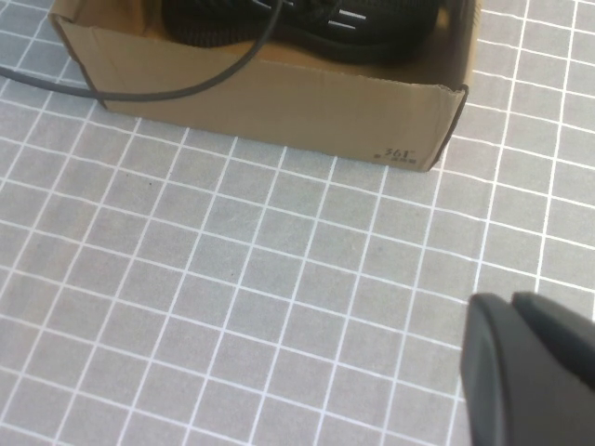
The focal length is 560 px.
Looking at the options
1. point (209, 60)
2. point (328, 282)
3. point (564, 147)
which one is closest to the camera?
point (209, 60)

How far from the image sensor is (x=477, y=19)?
42.7 centimetres

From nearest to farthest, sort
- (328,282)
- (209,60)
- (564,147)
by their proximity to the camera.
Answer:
1. (209,60)
2. (328,282)
3. (564,147)

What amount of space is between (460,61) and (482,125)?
4.51 inches

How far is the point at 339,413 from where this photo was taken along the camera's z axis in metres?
0.44

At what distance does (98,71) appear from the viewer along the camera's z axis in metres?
0.48

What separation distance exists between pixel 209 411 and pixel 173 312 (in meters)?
0.09

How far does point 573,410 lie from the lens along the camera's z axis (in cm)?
6.1

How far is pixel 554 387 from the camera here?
0.07 meters

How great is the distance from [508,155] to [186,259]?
1.016 ft

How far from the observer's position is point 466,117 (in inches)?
21.24

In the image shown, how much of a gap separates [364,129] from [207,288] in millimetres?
189

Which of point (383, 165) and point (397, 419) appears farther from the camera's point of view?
point (383, 165)

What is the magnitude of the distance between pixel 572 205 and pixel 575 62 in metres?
0.16

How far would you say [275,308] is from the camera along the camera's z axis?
1.544 ft

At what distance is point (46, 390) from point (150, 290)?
111mm

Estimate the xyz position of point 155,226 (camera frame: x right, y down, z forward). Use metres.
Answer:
(-0.120, -0.003, 0.502)

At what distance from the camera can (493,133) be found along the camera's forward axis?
532mm

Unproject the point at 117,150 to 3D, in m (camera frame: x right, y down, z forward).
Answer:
(-0.163, -0.075, 0.532)

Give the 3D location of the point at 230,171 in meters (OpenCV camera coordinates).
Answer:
(-0.055, -0.055, 0.522)

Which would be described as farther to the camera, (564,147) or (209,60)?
(564,147)

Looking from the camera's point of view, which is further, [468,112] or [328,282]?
[468,112]

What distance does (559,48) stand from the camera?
0.57 metres
